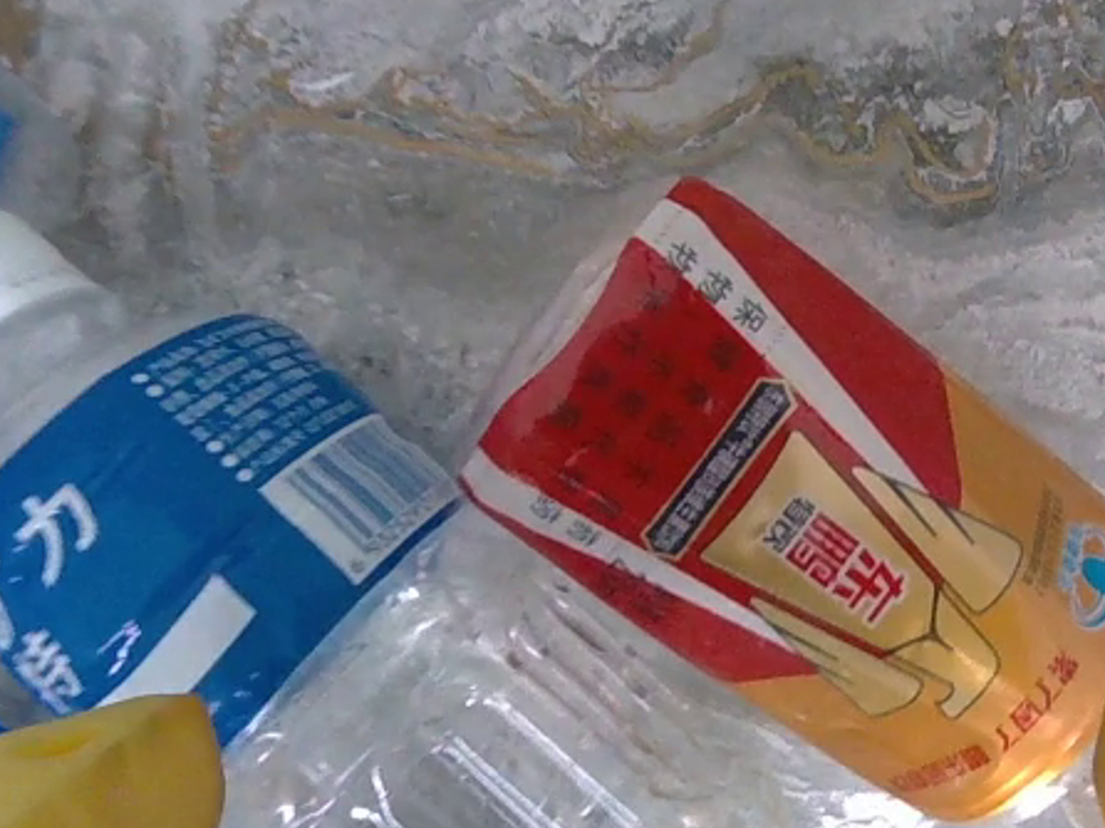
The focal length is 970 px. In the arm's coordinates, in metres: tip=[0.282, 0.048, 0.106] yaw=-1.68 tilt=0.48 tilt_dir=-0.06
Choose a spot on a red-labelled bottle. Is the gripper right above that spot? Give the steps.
Red-labelled bottle: pixel (821, 568)
Where the gripper would land: (665, 636)
Gap right in the image ≈ 0.020 m
Gap up in the image ≈ 0.010 m
Image right, in the arm's axes = (cos(yaw), sin(yaw)) = (cos(-1.68), sin(-1.68)) = (-0.109, -0.994)
Image up, in the arm's axes = (-sin(yaw), cos(yaw)) = (0.994, -0.109)
Move = gap right * image right + gap up * image up = 0.020 * (-0.109, -0.994) + 0.010 * (0.994, -0.109) = (0.008, -0.021) m
New position = tip + move = (0.282, 0.048) + (0.008, -0.021) = (0.290, 0.027) m
Distance to move = sqrt(0.008^2 + (-0.021)^2) = 0.022 m
Lined up (within 0.02 m)? 0.022 >= 0.02, so no
